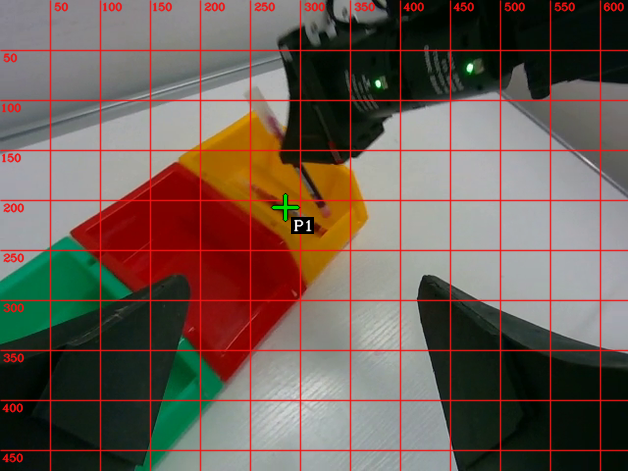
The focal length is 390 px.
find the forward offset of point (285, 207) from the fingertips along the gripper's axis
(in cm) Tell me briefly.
Roughly 24.0 centimetres.
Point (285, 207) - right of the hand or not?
Nope.
